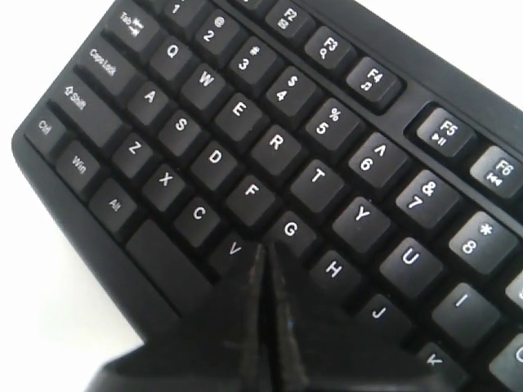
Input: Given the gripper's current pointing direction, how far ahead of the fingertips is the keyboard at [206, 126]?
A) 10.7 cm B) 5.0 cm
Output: B
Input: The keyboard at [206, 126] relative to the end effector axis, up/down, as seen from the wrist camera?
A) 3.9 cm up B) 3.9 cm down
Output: A
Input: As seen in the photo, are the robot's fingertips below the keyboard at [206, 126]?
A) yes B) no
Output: A
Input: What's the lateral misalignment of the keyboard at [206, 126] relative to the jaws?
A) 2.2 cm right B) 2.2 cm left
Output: B
